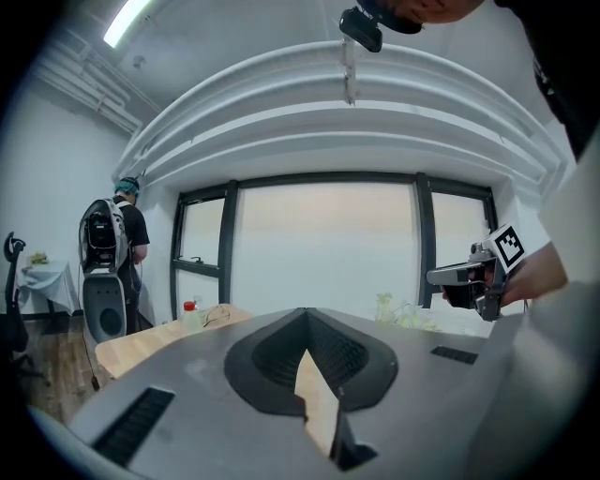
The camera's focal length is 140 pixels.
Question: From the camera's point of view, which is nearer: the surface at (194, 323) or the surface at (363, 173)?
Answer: The surface at (194, 323).

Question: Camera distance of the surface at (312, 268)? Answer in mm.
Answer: 1051 millimeters.

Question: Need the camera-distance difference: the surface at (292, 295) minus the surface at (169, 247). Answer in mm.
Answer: -240 millimeters.

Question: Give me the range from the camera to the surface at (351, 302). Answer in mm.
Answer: 964 millimeters.

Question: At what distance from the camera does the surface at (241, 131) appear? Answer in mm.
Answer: 867 millimeters.

